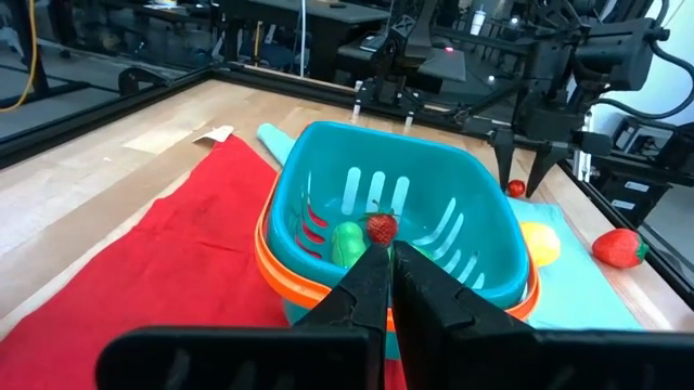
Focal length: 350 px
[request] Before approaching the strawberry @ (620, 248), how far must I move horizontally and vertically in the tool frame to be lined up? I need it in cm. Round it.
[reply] You'd move 29 centimetres right and 13 centimetres down.
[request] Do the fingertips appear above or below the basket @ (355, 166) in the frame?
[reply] The fingertips appear below the basket @ (355, 166) in the frame.
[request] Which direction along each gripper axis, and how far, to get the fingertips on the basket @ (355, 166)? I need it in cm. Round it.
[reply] Shift 1 centimetre left, 4 centimetres down and 26 centimetres forward.
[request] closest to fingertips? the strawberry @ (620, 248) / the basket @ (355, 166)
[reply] That's the basket.
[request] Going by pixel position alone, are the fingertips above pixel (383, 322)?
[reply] Yes.
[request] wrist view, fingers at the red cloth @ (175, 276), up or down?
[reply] Go down.
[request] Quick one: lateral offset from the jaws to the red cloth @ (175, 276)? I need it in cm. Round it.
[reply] My estimate is 14 centimetres left.
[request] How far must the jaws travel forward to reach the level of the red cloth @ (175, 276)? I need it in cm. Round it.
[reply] 13 centimetres along the approach axis.
